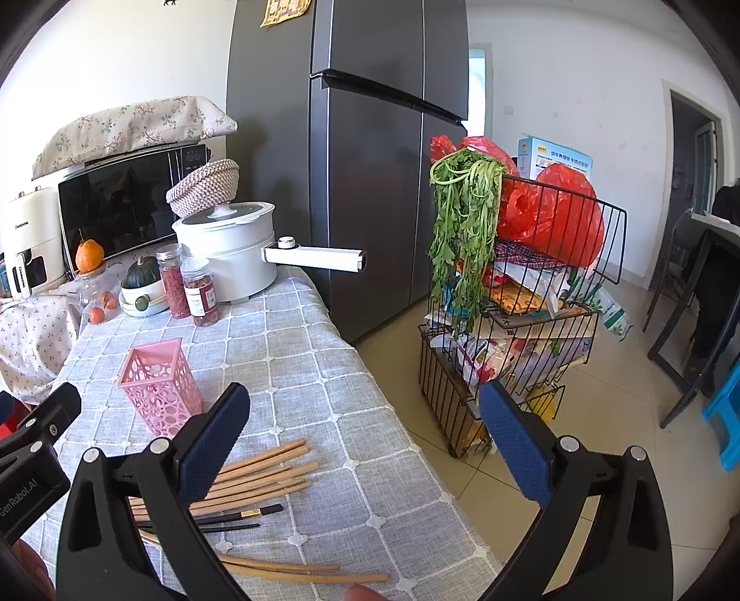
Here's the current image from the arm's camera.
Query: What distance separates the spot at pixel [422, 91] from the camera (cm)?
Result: The distance from the camera to the spot at pixel [422, 91] is 74.0 cm.
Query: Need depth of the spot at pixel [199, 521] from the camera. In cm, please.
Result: Measured from the camera, the spot at pixel [199, 521] is 18.1 cm away.
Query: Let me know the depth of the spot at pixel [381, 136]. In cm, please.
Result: The spot at pixel [381, 136] lies at roughly 69.3 cm from the camera.
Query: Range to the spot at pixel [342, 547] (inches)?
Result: The depth of the spot at pixel [342, 547] is 7.2 in.
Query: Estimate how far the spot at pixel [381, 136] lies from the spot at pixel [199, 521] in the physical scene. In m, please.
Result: As the crow flies, the spot at pixel [199, 521] to the spot at pixel [381, 136] is 0.879 m.
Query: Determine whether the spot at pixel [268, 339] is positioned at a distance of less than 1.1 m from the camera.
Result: yes
